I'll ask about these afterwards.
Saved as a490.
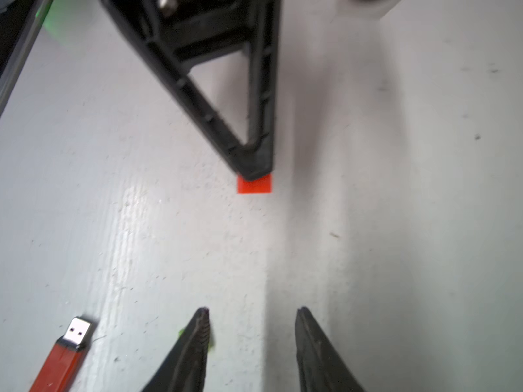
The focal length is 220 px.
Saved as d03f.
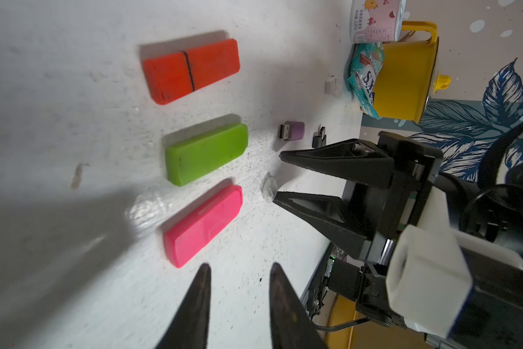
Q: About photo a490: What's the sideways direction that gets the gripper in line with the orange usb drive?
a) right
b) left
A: b)
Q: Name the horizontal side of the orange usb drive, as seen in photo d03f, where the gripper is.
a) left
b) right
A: b)
